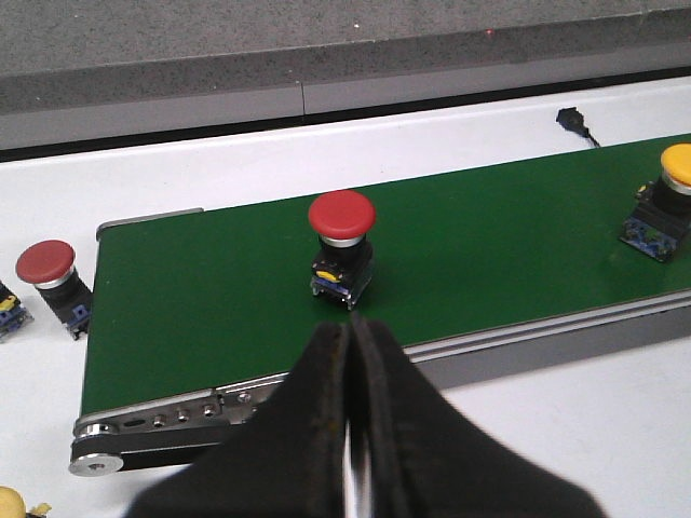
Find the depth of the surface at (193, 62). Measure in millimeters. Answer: It's 515 millimeters away.
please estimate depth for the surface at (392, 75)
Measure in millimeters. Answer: About 573 millimeters.
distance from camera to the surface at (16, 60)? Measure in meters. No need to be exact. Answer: Roughly 0.51 meters from the viewpoint.
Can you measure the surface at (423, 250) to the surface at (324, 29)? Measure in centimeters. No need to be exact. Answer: I'd say 29 centimeters.
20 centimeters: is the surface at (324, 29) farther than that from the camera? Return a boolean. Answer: True
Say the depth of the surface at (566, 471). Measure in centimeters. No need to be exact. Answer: That's 35 centimeters.
